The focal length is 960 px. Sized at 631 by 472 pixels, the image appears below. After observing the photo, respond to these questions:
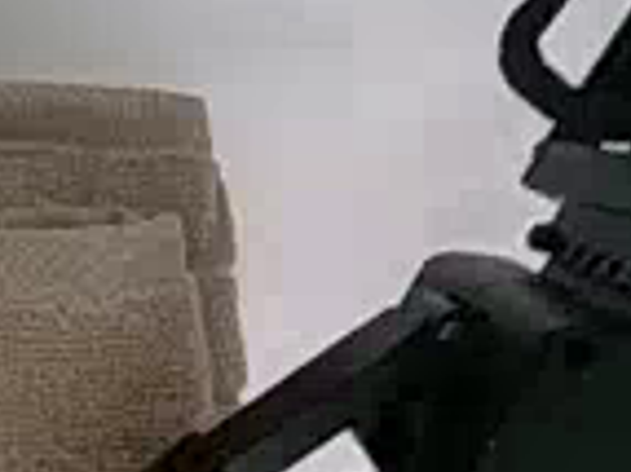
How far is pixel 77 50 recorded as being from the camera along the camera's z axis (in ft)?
0.88

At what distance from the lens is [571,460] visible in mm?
158

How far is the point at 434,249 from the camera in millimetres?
365

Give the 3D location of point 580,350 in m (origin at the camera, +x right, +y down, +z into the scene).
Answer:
(0.039, 0.018, 0.157)

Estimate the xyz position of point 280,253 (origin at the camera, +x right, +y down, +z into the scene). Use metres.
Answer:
(-0.013, 0.006, 0.320)

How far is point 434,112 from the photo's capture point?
0.36 metres

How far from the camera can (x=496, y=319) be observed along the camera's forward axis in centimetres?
16.9

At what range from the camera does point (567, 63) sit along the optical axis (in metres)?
0.41

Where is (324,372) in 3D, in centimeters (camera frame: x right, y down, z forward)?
(0.1, 2.5, 17.9)

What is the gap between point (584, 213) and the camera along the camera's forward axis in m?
0.20

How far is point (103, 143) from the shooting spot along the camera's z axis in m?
0.25

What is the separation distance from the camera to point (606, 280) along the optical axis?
0.18 m
